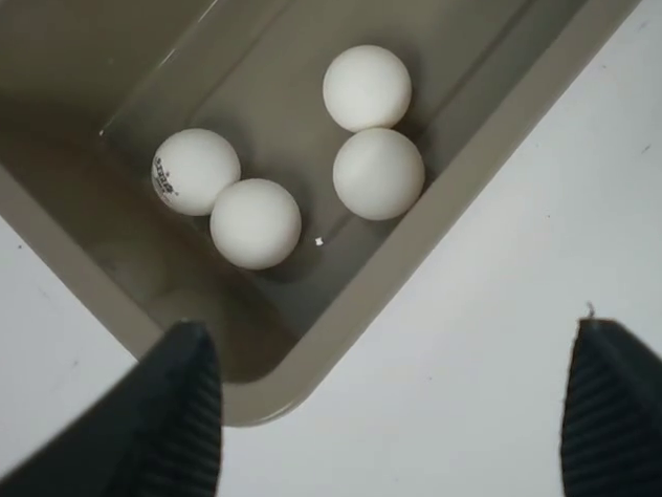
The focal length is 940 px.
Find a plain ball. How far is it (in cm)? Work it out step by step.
Location: (368, 84)
Endpoints: (322, 93), (409, 81)
Size in the image = √((409 - 322)² + (93 - 81)²) = 88 px
Actual size ≈ 4.0 cm
Distance = focal length × actual size / size in the image = 940 × 4.0 / 88 = 42.7 cm
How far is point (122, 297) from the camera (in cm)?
33.2
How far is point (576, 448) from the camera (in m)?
0.11
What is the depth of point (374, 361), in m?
0.42
